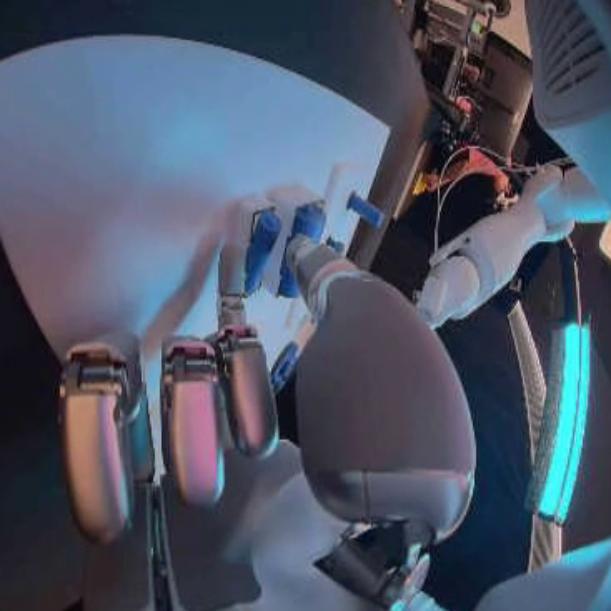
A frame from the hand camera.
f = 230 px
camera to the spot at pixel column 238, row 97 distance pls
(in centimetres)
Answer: 8.9 centimetres.
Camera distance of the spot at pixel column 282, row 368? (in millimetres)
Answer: 363 millimetres.
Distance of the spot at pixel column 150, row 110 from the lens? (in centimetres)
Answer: 5.9 centimetres.
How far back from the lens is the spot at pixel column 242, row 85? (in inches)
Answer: 3.4 inches.
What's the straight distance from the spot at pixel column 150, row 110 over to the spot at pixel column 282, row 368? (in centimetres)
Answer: 33.7 centimetres.
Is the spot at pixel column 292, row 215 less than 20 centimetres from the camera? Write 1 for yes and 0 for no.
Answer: 1
